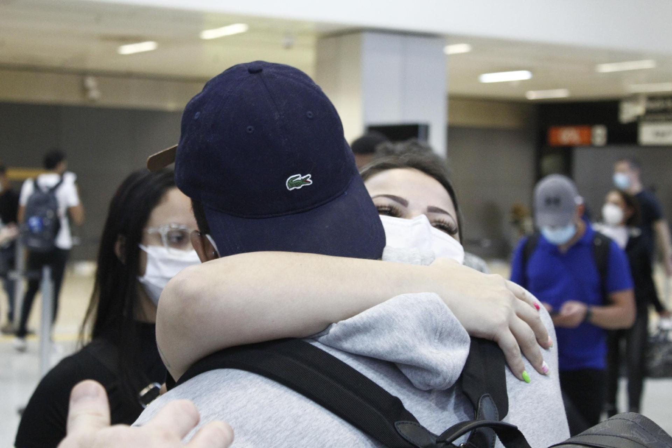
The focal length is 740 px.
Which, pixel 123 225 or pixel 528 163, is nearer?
pixel 123 225

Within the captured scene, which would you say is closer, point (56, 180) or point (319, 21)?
point (319, 21)

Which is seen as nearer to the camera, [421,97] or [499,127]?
[421,97]

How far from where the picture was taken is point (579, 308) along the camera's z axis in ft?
11.7

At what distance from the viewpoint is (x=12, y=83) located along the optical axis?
1242cm

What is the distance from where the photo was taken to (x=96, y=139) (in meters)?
13.3

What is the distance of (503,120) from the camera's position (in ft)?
55.4

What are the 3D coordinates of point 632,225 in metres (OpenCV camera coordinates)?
(2.29, 0.01, 5.75)

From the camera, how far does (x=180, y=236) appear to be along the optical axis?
1.97 metres

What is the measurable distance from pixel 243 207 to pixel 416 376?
0.89ft

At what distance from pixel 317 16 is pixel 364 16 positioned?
0.46 m

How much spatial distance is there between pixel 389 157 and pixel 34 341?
23.3ft

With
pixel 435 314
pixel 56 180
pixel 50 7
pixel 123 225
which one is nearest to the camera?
pixel 435 314

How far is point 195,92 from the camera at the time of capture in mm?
13703

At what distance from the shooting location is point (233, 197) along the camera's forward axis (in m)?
0.85

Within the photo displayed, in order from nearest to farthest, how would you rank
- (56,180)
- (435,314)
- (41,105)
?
1. (435,314)
2. (56,180)
3. (41,105)

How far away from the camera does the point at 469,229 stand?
52.5 ft

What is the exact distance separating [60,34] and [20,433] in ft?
25.6

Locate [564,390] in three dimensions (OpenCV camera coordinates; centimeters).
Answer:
(111, 81, 363)

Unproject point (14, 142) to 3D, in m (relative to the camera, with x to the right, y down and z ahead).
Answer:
(-5.45, -1.37, 12.61)

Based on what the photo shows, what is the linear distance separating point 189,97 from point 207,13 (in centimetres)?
712

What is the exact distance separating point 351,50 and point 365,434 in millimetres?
6649

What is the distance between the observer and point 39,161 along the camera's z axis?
12797mm
